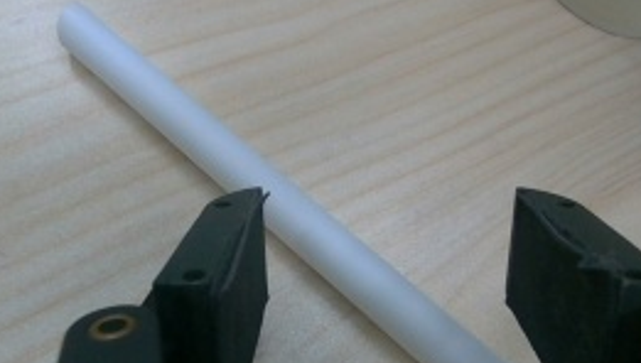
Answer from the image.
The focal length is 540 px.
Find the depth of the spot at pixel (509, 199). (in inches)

5.7 inches

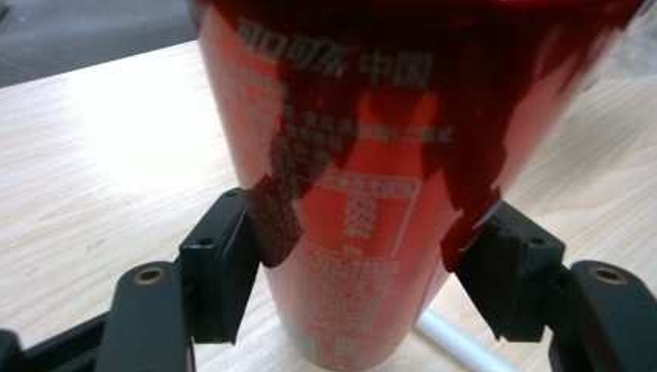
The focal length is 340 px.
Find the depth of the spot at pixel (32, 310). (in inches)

6.8 inches

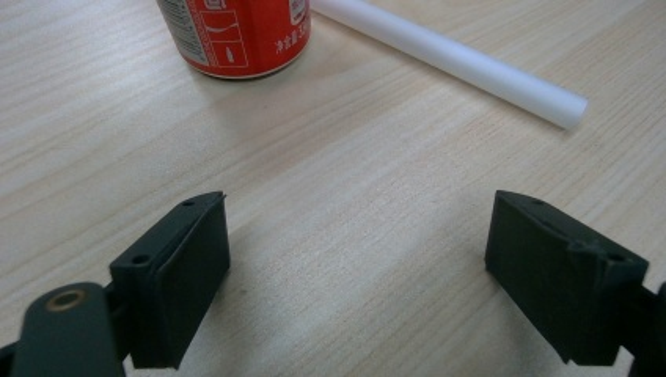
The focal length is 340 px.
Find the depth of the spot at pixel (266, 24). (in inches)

4.7 inches

